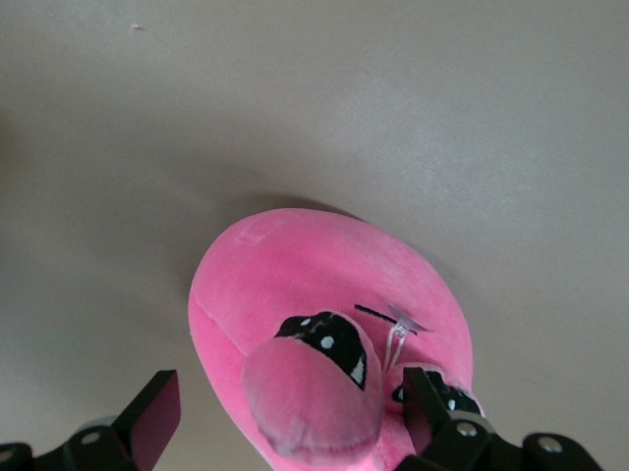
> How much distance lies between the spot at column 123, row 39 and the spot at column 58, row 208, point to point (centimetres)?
13.8 cm.
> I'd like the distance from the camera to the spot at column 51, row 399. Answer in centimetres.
33.6 cm.
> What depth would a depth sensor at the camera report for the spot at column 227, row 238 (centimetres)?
25.0 cm.
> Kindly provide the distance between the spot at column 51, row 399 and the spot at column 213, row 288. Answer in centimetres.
23.7 cm.
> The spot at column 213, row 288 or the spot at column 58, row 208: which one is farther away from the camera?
The spot at column 58, row 208.
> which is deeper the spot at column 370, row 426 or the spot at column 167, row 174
The spot at column 167, row 174.
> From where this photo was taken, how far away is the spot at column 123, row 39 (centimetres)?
26.5 cm.
